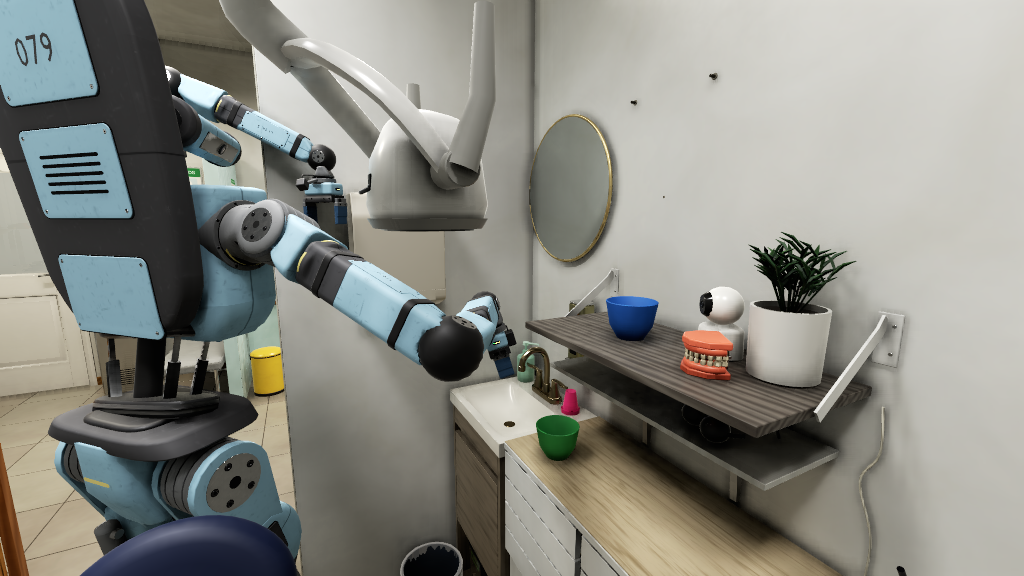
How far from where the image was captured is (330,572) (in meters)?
1.48

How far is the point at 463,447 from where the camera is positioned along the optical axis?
1510mm

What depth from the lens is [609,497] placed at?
95.8 cm

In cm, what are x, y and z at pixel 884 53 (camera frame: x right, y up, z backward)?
(57.2, 36.0, -64.6)

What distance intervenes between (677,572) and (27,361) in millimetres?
5278

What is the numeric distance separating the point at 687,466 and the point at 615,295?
48.2 cm

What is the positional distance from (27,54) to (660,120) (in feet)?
3.98

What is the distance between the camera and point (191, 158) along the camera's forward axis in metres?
3.89

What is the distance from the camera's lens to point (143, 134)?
66.0 centimetres

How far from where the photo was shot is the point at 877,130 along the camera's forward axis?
0.66 metres

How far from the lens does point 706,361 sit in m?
0.77

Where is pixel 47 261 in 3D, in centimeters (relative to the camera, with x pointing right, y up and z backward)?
(-91.2, 5.2, -82.5)

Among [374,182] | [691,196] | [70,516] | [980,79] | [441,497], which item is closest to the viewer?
[374,182]

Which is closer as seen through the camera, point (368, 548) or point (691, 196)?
point (691, 196)

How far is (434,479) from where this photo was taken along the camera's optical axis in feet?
5.30

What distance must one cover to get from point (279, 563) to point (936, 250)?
97.3cm

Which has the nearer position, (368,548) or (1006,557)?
(1006,557)

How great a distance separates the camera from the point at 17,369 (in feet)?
11.73

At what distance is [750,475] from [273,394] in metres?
3.84

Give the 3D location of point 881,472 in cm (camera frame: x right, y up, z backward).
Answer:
(60.6, -30.3, -69.0)

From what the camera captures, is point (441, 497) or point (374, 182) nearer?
point (374, 182)

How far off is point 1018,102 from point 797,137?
0.27m

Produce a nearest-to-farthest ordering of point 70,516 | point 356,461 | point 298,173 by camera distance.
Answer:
1. point 298,173
2. point 356,461
3. point 70,516
